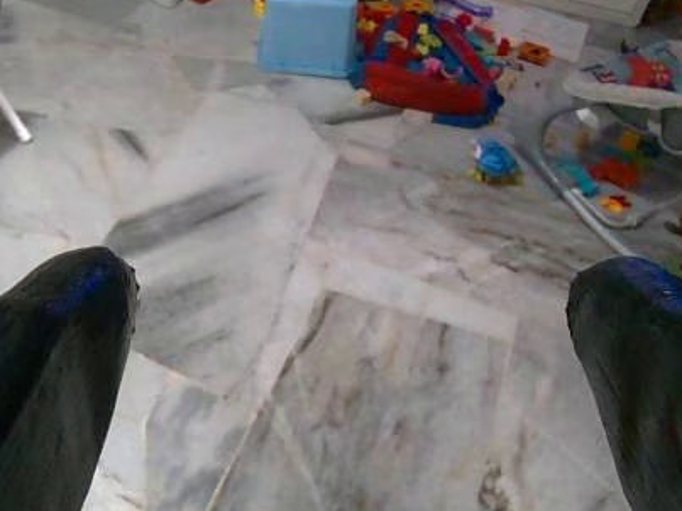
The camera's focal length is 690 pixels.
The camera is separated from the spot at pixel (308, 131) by five feet.
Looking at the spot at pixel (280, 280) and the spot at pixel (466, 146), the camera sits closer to the spot at pixel (280, 280).
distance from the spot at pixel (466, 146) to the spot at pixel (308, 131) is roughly one foot
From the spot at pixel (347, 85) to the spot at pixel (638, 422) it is five feet.
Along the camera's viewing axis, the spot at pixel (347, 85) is five feet out.
